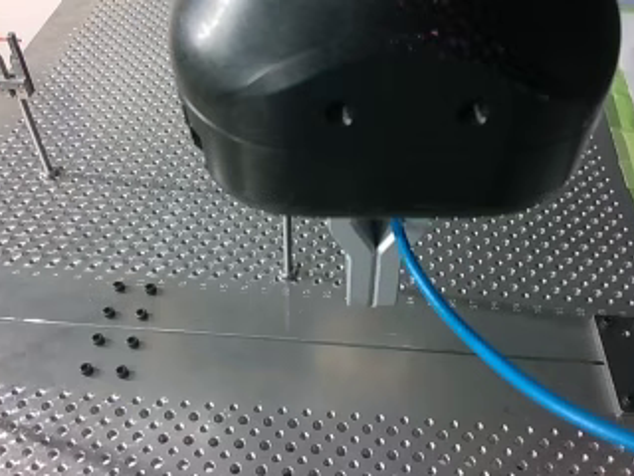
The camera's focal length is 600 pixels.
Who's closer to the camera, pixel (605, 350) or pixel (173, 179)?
When pixel (605, 350) and pixel (173, 179) are compared by distance to the camera, the closer is pixel (605, 350).
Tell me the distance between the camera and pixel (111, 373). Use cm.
Pixel (111, 373) is at a depth of 51.2 cm.
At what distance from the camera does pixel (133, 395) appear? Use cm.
The camera's distance to pixel (133, 395) comes out to 49.9 cm.
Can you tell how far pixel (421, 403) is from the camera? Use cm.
The camera's distance to pixel (421, 403) comes out to 49.7 cm.
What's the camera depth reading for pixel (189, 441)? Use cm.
By my estimate, pixel (189, 441) is 47.4 cm from the camera.
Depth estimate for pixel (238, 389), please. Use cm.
Pixel (238, 389) lies at roughly 50.3 cm from the camera.
